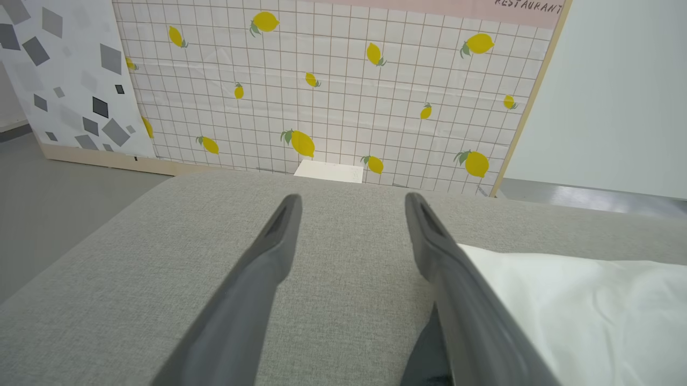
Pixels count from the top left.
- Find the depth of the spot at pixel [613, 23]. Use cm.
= 74.1
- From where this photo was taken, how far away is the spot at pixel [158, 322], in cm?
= 19.8
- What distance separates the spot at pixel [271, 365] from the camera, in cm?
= 17.5
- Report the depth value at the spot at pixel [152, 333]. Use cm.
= 19.0
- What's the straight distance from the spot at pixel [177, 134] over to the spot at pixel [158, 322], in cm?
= 88.4
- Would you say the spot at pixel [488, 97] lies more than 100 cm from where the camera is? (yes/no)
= no
